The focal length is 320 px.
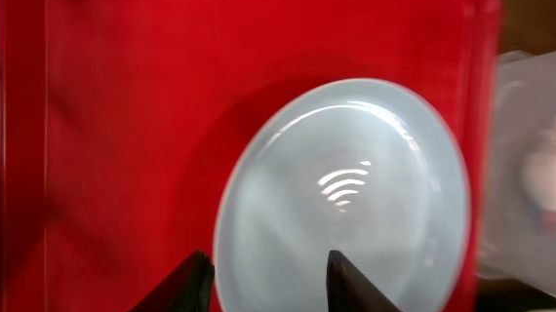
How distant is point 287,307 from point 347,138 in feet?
0.35

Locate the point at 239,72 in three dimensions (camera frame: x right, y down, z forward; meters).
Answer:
(-0.022, -0.047, 0.177)

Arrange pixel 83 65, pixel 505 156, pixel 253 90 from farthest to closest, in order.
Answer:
pixel 505 156 → pixel 253 90 → pixel 83 65

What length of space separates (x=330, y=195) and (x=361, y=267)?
55 mm

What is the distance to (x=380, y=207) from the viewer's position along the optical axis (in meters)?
0.21

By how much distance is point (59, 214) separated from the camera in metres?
0.15

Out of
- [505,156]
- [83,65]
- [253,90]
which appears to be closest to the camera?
[83,65]

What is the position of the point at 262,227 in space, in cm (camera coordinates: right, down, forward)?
(-0.9, 4.0, 17.8)

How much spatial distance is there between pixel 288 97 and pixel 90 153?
0.11 meters

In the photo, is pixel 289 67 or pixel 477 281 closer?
pixel 289 67

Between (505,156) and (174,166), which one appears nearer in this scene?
(174,166)

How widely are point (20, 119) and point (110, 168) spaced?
0.04 metres

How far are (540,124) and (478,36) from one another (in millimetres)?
104

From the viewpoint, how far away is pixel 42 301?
0.14 metres

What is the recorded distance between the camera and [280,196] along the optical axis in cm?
18.0

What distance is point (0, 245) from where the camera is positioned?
12.9cm

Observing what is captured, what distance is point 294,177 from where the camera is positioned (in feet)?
0.60

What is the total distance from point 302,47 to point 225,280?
0.14 metres

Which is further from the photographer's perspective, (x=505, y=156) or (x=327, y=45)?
(x=505, y=156)

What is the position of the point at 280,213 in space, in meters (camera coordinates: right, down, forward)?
(0.001, 0.033, 0.181)

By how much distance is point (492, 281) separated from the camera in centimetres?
28.3

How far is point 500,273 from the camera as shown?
28.6cm

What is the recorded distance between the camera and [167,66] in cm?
16.1
